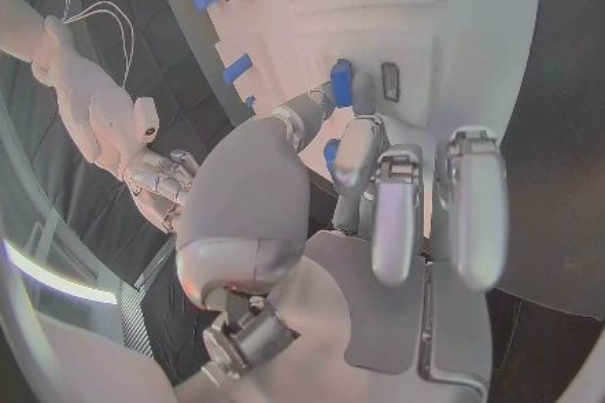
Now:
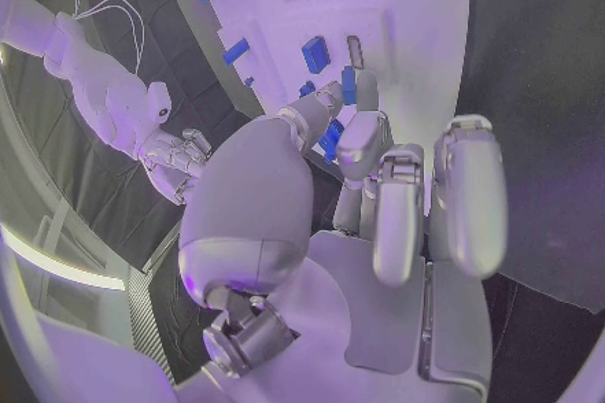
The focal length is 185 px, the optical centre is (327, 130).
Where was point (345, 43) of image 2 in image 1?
[378, 70]
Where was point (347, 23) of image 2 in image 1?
[384, 48]
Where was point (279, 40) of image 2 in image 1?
[289, 59]
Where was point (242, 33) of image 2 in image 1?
[244, 48]
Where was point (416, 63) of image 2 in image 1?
[462, 100]
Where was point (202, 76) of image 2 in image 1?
[197, 88]
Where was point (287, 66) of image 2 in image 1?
[297, 89]
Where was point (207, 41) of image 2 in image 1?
[204, 54]
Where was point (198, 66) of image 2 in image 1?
[193, 78]
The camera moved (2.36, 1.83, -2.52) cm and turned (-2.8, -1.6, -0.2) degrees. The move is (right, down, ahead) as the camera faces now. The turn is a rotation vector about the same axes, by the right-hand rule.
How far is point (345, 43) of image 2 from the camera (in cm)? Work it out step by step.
Same point in image 1: (378, 70)
Lens distortion: too large to triangulate
Depth by eye: about 14.0 cm
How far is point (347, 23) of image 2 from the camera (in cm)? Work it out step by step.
Same point in image 1: (384, 48)
Lens distortion: too large to triangulate
Depth by eye: about 12.8 cm
